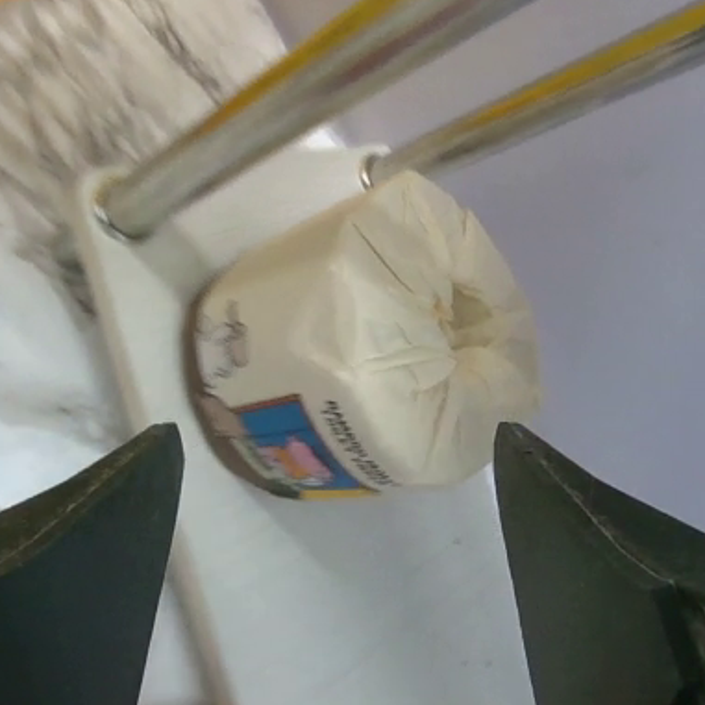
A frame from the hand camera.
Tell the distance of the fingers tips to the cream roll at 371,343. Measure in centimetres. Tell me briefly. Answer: That's about 9.9 cm.
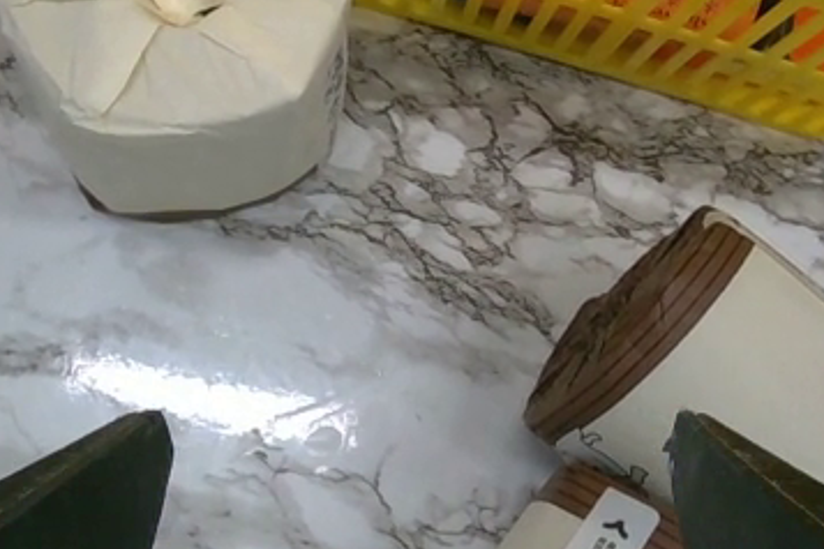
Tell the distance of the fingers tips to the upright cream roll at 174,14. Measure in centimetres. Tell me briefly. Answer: That's about 19.9 cm.
